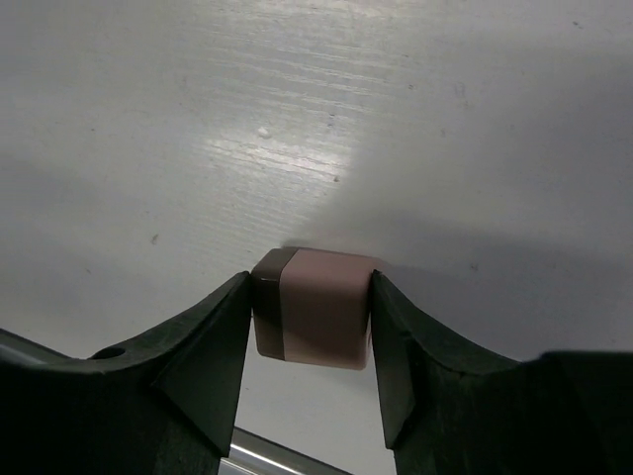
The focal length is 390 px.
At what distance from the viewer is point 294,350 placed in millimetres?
146

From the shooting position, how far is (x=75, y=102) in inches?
6.79

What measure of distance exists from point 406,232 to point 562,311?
6.1cm

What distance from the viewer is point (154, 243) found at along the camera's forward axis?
189mm

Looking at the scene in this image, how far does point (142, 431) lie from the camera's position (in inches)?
2.50

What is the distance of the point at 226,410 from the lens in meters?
0.108

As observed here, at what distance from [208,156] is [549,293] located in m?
0.140

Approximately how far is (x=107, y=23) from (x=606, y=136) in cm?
18.3

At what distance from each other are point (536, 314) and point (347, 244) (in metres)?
0.074

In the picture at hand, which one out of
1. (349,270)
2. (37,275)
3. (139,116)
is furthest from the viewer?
(37,275)

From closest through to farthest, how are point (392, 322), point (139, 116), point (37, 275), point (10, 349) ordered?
point (392, 322) → point (139, 116) → point (37, 275) → point (10, 349)

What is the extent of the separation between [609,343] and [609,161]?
66mm

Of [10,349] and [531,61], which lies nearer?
[531,61]

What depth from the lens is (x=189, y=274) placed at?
0.621ft

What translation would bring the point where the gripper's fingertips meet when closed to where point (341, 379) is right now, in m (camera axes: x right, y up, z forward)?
(0.014, -0.049, 0.034)

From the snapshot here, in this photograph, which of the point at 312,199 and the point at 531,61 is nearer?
the point at 531,61

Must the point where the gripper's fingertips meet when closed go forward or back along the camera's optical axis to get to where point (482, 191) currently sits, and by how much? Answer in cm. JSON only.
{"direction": "back", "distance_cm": 1.8}

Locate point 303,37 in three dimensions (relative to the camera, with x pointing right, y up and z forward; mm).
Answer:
(-7, 67, 131)

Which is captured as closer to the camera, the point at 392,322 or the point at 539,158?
the point at 392,322

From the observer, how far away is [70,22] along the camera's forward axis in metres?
0.158

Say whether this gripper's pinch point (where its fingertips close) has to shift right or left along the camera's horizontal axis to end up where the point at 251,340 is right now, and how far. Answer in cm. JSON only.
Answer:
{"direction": "left", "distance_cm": 3.1}

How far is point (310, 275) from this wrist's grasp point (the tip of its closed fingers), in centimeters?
1.3

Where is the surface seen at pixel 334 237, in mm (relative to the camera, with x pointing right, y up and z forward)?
(4, -1, 156)

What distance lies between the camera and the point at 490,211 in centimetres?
13.2

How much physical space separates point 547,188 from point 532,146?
15 millimetres

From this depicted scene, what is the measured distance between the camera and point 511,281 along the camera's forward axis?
139 mm

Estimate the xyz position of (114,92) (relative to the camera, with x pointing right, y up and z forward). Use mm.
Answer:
(-89, 61, 164)
